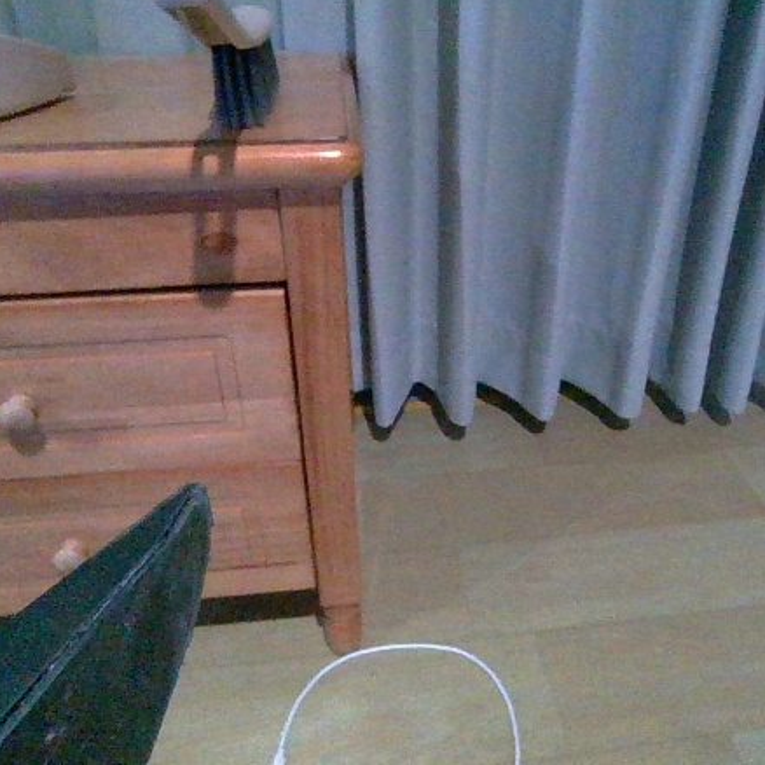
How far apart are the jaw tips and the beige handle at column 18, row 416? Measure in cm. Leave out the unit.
44.7
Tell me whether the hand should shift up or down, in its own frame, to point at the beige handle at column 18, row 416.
down
